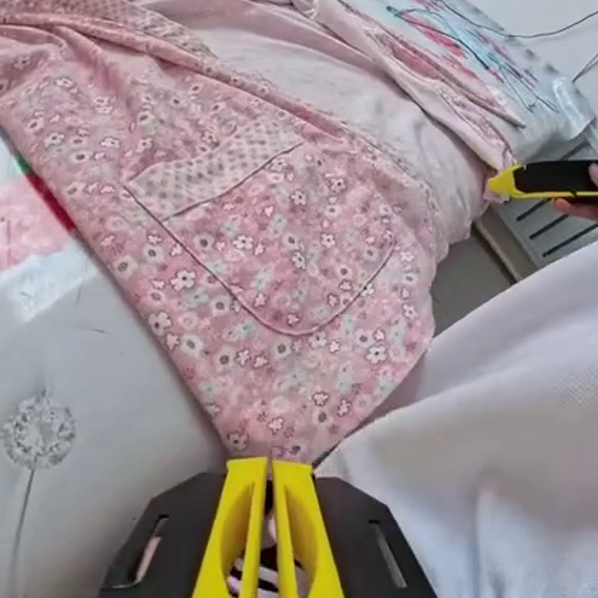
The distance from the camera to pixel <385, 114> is 43.2 cm.
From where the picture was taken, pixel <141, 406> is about 18.5 cm away.
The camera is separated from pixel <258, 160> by 30.9 cm.
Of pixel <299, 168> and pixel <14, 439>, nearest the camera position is pixel <14, 439>.
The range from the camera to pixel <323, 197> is 31.7 cm.
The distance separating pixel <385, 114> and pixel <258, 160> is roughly 19.7 cm.
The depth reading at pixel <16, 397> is 15.9 cm.
